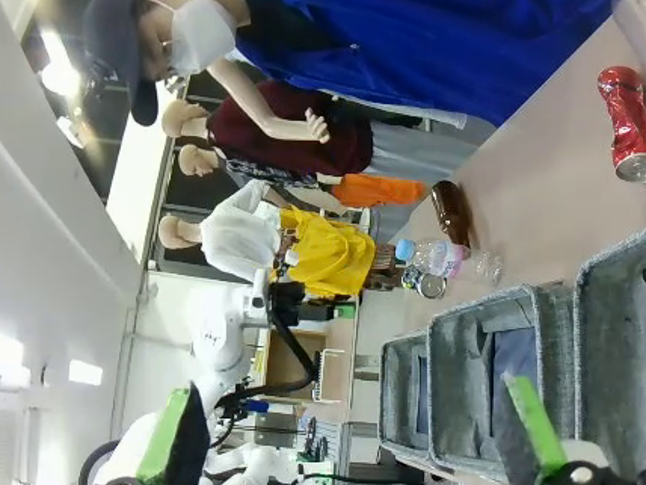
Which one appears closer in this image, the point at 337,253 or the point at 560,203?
the point at 560,203

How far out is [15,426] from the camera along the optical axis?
2.707 meters

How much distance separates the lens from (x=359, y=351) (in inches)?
103.48

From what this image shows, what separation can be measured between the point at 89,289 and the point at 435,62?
395.3 cm

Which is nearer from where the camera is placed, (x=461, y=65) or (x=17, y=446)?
(x=461, y=65)

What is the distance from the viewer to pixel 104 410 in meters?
4.498

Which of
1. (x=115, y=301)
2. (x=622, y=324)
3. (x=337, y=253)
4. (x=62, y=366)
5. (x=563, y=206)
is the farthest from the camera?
(x=115, y=301)

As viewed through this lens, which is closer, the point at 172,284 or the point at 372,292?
the point at 372,292

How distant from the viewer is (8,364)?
8.796ft

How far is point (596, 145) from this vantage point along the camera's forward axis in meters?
0.606

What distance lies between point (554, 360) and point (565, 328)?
36mm

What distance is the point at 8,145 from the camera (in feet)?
8.207

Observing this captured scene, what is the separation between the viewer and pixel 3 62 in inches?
90.17

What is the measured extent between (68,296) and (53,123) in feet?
4.182

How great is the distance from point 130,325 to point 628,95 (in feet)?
17.670

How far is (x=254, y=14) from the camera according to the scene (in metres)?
0.797

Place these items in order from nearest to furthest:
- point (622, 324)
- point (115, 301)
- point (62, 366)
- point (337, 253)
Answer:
1. point (622, 324)
2. point (337, 253)
3. point (62, 366)
4. point (115, 301)

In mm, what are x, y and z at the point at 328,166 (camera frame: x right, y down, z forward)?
(20, -293, 2108)

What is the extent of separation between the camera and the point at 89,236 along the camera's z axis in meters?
4.027

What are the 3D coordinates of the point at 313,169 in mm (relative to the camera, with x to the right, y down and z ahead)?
(-39, -284, 2134)

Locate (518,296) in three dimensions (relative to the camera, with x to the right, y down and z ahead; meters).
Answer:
(0.230, 0.064, 0.614)

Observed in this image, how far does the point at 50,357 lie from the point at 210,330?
2852mm

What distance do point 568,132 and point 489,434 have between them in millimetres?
445
